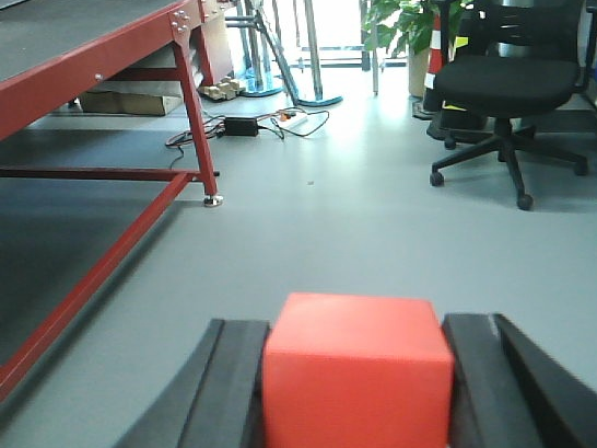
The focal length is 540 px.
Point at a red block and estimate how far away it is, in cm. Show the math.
Pixel: (358, 366)
Endpoints: (262, 389), (451, 389)
Span in pixels = 451 - 262 = 189 px
Real span ≈ 3.1 cm
Depth = focal length × real span / span in pixels = 540 × 3.1 / 189 = 8.9 cm
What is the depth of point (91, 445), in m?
1.268
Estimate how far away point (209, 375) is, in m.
0.089
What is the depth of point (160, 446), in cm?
7.4
